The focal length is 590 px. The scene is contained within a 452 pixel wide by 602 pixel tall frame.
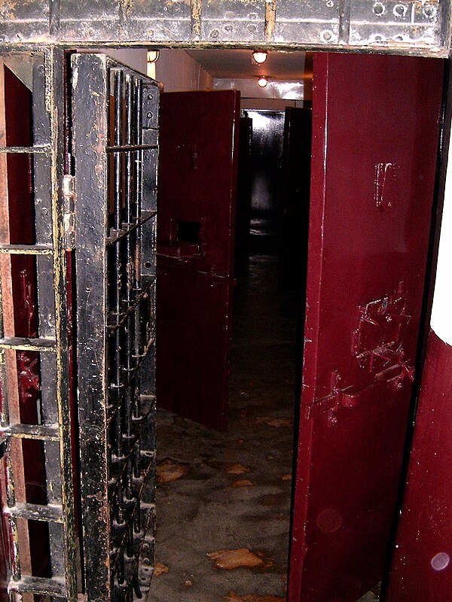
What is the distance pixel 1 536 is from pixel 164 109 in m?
2.99

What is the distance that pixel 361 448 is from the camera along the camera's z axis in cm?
235

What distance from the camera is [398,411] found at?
2510 mm

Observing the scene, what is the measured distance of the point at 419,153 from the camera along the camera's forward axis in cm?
223

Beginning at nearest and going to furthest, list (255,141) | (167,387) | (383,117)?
(383,117)
(167,387)
(255,141)

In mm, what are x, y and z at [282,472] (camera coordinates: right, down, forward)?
(353, 1069, 3648)

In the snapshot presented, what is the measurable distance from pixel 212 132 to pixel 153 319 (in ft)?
5.78

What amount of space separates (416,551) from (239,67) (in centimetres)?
963

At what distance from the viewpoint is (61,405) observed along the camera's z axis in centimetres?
168

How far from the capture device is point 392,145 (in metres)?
2.10

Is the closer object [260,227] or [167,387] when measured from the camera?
[167,387]

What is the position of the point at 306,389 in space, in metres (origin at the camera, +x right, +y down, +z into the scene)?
(0.28, 0.31, 2.06)

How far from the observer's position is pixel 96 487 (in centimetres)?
176

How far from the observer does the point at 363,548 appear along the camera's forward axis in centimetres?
253

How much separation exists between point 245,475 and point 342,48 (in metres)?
2.76

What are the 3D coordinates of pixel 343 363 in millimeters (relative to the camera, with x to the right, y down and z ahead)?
(428, 228, 2131)

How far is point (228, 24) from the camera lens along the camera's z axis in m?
1.41

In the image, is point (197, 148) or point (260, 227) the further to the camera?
point (260, 227)

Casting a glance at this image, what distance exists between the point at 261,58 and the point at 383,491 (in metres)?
6.68

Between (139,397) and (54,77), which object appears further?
(139,397)

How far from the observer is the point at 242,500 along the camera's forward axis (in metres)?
3.34

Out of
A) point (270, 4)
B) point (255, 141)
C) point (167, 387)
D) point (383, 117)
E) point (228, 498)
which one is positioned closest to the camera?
point (270, 4)

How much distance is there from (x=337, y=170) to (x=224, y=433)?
2636 millimetres
